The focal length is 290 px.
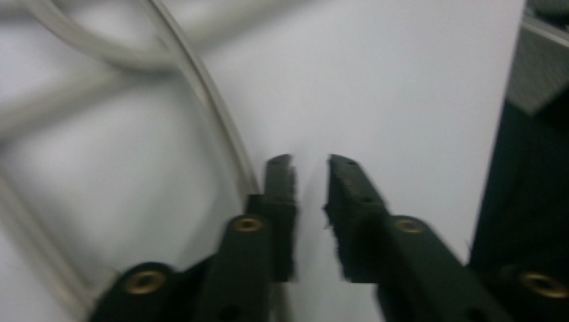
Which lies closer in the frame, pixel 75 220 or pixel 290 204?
pixel 290 204

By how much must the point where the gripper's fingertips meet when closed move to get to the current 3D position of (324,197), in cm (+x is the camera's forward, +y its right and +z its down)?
(2.5, 0.9, 1.0)

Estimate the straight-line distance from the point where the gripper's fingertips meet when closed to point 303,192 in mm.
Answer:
26

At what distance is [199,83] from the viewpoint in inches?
5.17

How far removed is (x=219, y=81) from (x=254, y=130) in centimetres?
3.3

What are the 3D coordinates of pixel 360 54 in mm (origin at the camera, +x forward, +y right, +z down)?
(164, 43, -61)

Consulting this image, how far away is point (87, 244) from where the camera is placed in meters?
0.122

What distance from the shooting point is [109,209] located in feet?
0.417

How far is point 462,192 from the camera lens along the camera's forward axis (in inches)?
5.74

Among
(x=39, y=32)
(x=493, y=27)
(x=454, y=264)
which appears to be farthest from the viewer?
(x=493, y=27)

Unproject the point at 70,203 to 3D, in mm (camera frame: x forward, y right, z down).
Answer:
(126, -94, 18)

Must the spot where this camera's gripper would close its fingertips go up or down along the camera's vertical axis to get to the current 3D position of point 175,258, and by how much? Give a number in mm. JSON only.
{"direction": "down", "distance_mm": 34}

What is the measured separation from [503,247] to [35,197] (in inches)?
11.07

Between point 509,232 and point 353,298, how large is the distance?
0.517 ft

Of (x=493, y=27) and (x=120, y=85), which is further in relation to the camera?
(x=493, y=27)

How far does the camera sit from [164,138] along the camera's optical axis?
0.456 feet

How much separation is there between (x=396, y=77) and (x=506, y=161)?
0.449ft

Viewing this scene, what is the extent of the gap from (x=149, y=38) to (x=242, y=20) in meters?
0.051

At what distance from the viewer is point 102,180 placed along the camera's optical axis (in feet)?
0.428

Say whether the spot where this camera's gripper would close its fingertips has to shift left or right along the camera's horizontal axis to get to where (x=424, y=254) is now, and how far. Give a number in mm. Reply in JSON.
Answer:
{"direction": "right", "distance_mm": 19}

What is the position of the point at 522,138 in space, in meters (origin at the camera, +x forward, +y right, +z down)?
(0.236, 0.194, -0.018)

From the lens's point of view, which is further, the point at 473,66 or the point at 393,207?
the point at 473,66

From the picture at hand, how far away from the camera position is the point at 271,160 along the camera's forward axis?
106mm

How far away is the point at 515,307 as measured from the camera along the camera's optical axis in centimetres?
5.3

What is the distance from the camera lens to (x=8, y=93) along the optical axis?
0.452 feet

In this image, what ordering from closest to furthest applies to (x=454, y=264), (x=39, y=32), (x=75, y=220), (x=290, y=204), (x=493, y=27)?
(x=454, y=264) → (x=290, y=204) → (x=75, y=220) → (x=39, y=32) → (x=493, y=27)

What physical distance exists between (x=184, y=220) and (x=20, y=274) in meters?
0.066
